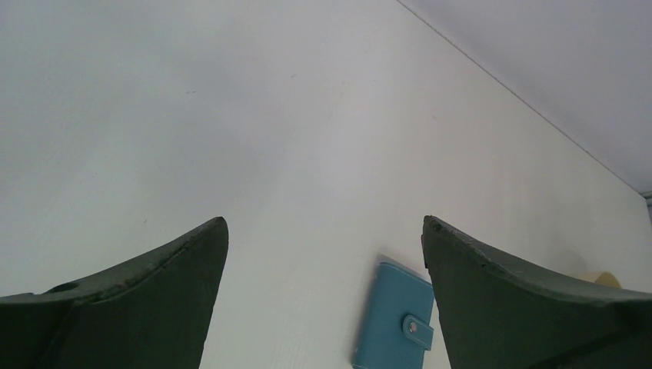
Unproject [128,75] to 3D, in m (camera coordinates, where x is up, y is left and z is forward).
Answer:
(0.097, 0.176, 0.289)

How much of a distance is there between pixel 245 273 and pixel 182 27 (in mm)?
250

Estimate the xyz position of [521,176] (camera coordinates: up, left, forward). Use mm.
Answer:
(16, -320, 541)

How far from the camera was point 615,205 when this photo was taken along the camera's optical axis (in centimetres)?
68.0

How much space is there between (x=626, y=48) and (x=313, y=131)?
1.725 feet

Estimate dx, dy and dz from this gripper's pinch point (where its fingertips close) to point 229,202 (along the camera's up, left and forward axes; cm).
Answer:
(0.3, 8.7, 14.9)

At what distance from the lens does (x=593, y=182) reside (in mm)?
660

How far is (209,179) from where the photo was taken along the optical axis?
29.6 centimetres

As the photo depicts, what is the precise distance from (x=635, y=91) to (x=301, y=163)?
2.030 ft

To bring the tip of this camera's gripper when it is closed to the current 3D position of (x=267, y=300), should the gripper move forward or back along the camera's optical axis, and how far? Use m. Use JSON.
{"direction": "forward", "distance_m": 0.139}

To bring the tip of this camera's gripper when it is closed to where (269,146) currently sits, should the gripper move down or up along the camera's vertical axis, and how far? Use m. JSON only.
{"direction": "up", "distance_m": 0.058}

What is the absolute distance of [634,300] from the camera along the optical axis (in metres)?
0.048

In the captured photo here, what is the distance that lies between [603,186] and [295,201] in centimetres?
69.6

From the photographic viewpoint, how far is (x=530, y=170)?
560 mm

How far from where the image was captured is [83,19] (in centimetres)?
28.6

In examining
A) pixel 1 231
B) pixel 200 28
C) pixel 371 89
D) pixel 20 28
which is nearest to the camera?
pixel 1 231

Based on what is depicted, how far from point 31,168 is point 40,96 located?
6.0 cm

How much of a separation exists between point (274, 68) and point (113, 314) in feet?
1.106

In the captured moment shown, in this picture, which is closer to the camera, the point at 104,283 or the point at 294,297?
the point at 104,283

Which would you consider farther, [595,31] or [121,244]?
[595,31]

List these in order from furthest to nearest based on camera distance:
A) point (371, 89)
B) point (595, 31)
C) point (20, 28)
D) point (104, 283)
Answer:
point (595, 31) → point (371, 89) → point (20, 28) → point (104, 283)

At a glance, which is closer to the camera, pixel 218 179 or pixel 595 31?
pixel 218 179

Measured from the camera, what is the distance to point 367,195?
14.78 inches

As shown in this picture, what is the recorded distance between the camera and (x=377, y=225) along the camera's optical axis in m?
0.369

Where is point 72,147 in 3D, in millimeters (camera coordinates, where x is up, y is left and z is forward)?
(29, 197, 253)

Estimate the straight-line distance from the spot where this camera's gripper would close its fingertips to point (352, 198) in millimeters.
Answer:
218

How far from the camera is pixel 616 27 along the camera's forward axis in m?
0.491
